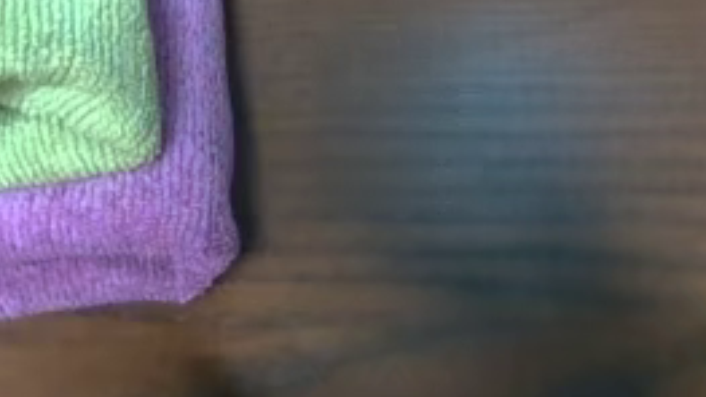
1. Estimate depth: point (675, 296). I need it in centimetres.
18.6
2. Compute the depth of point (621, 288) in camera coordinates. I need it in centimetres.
18.7
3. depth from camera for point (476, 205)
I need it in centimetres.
19.7
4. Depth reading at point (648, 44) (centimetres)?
21.5
